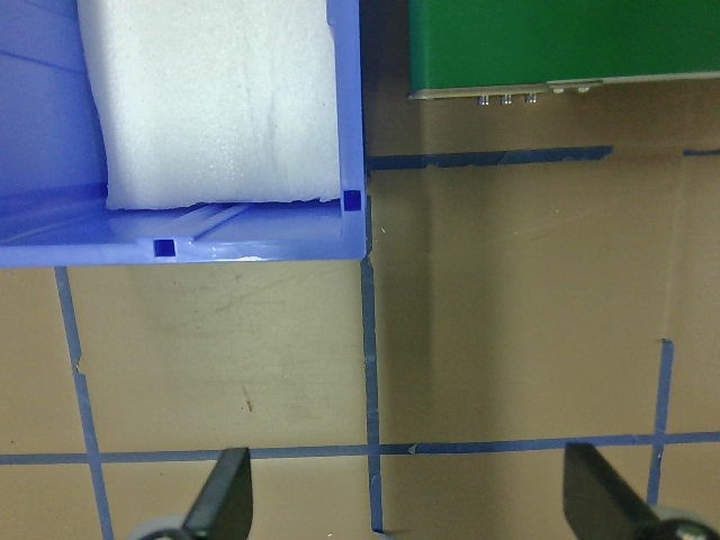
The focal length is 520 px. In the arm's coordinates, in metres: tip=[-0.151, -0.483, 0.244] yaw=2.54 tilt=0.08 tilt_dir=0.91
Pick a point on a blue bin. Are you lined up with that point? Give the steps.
Blue bin: pixel (56, 222)
Spot straight below the gripper: (382, 283)
Gap right in the image: about -0.197 m
Gap up in the image: about 0.063 m
Image right, in the arm's axes = (cos(yaw), sin(yaw)) = (cos(2.54), sin(2.54)) = (-0.824, 0.566)
Image up, in the arm's axes = (-sin(yaw), cos(yaw)) = (-0.566, -0.824)
Move = gap right * image right + gap up * image up = -0.197 * (-0.824, 0.566) + 0.063 * (-0.566, -0.824) = (0.127, -0.163) m
Goal = tip + move = (-0.151, -0.483) + (0.127, -0.163) = (-0.024, -0.646) m
Distance to move = sqrt(0.127^2 + (-0.163)^2) = 0.207 m
Lined up (within 0.02 m)? 0.207 >= 0.02, so no
